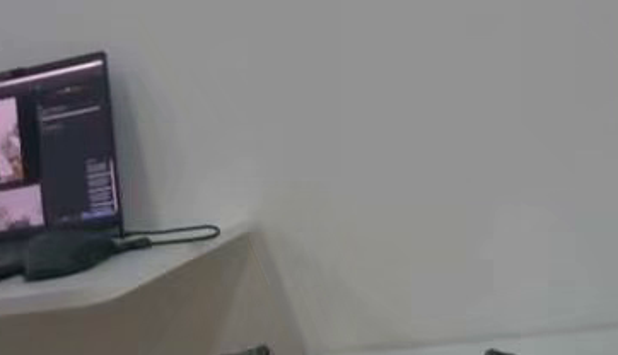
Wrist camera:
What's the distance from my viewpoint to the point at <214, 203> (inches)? 32.3 inches
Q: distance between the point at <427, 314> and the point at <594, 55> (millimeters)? 387 millimeters
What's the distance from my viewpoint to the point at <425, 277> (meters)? 0.733 meters
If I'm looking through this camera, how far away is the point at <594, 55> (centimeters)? 65.9 centimeters
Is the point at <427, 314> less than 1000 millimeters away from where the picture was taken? yes
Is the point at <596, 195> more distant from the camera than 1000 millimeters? no
